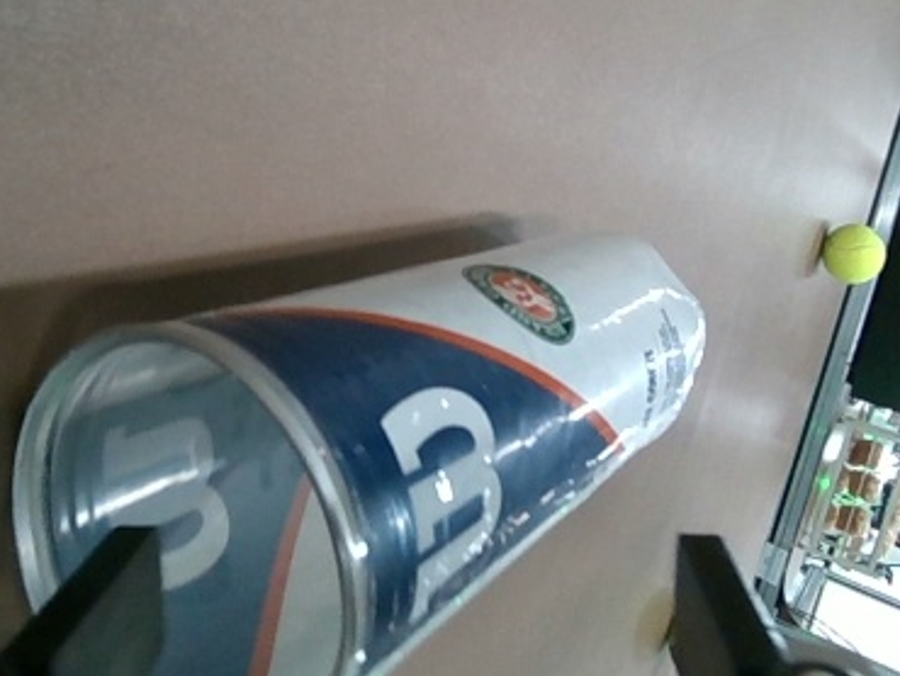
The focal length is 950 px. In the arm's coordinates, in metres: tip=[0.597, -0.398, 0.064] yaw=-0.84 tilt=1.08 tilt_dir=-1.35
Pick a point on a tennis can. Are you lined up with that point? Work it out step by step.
Tennis can: at (375, 480)
Going straight down, the gripper lands at: (420, 592)
Offset right in the image: about -0.002 m
Offset up in the image: about 0.026 m
Image right, in the arm's axes = (cos(yaw), sin(yaw)) = (cos(-0.84), sin(-0.84)) = (0.667, -0.745)
Image up, in the arm's axes = (-sin(yaw), cos(yaw)) = (0.745, 0.667)
Move = offset right * image right + offset up * image up = -0.002 * (0.667, -0.745) + 0.026 * (0.745, 0.667) = (0.018, 0.019) m
Target = tip + move = (0.597, -0.398) + (0.018, 0.019) = (0.615, -0.379) m
Distance to move = sqrt(0.018^2 + 0.019^2) = 0.026 m
Lined up (within 0.02 m)? 0.026 >= 0.02, so no
